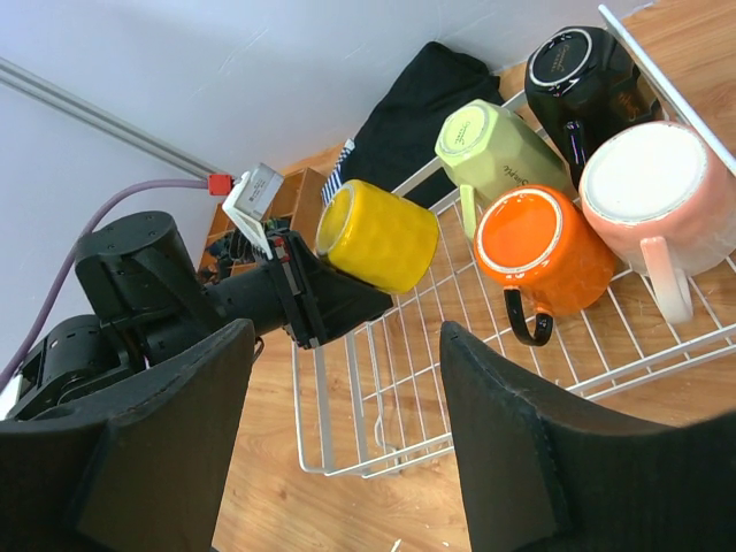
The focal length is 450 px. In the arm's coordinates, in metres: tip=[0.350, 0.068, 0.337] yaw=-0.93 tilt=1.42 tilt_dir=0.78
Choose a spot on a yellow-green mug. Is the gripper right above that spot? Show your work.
Yellow-green mug: pixel (376, 236)
Going straight down, the gripper lands at: (632, 439)
Gap right in the picture ≈ -0.106 m
Gap up in the picture ≈ 0.152 m
Picture right, in the arm's axes = (cos(yaw), sin(yaw)) = (cos(-0.93), sin(-0.93)) = (0.598, -0.802)
Picture up, in the arm's axes = (-sin(yaw), cos(yaw)) = (0.802, 0.598)
Move = gap right * picture right + gap up * picture up = -0.106 * (0.598, -0.802) + 0.152 * (0.802, 0.598) = (0.059, 0.176) m
Target = tip + move = (0.350, 0.068) + (0.059, 0.176) = (0.409, 0.244) m
Distance to move = sqrt(0.059^2 + 0.176^2) = 0.186 m
Lined up (within 0.02 m)? 0.186 >= 0.02, so no
